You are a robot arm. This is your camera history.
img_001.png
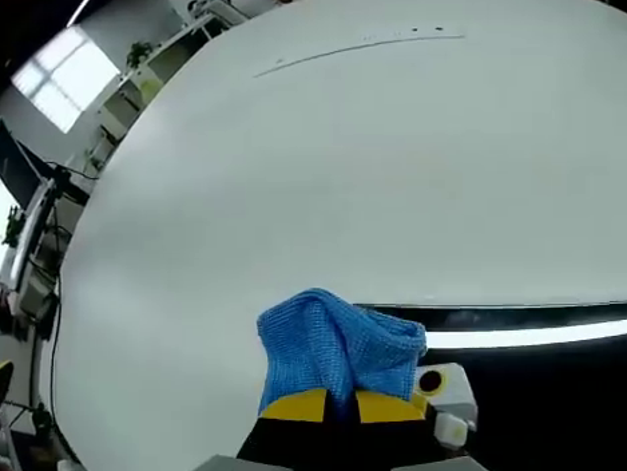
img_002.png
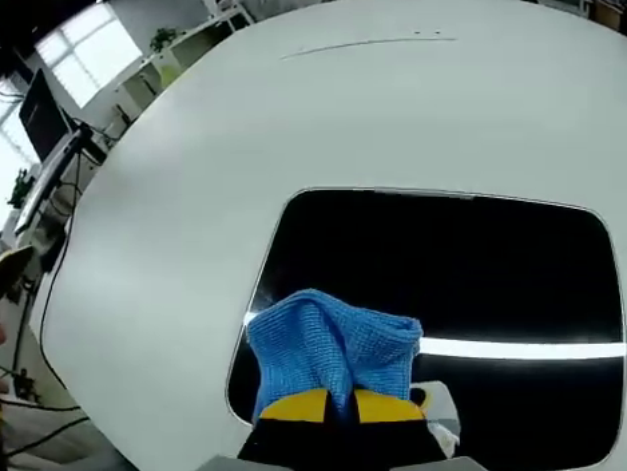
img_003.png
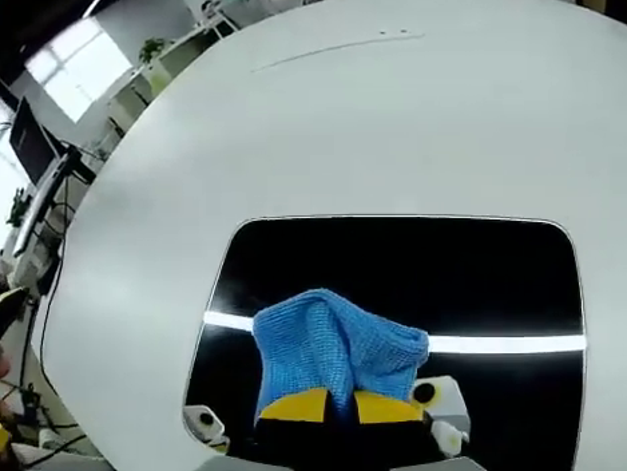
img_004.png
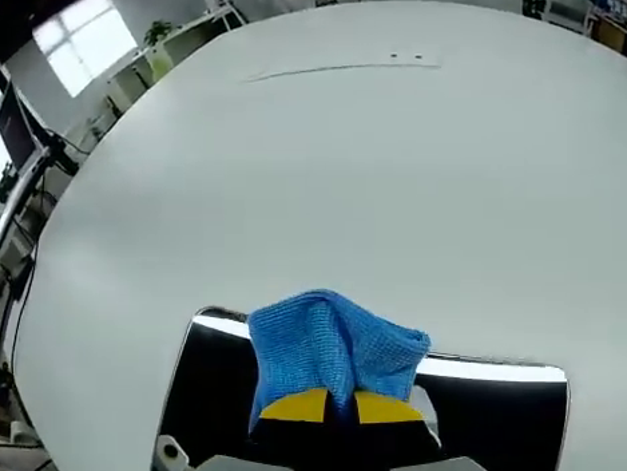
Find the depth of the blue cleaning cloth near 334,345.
10.3 centimetres.
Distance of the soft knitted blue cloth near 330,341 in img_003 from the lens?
10.5 centimetres.
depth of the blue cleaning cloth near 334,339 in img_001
10.2 centimetres.
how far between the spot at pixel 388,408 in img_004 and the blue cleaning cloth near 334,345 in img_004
3.3 centimetres.
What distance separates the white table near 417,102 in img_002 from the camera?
23.9 centimetres.
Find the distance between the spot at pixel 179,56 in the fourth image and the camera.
288.2 centimetres.
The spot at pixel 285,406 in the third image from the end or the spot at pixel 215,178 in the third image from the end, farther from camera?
The spot at pixel 215,178 in the third image from the end.
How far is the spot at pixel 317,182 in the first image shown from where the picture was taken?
20.6 centimetres.
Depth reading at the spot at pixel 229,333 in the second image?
16.8 centimetres.
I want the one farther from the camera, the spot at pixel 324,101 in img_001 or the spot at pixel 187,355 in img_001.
The spot at pixel 324,101 in img_001.
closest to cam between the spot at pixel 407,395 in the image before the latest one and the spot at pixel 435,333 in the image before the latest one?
The spot at pixel 407,395 in the image before the latest one.
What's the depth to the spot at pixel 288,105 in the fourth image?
29.5 centimetres.
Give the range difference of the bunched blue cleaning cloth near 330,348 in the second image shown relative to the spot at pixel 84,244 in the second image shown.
-21.7 centimetres.
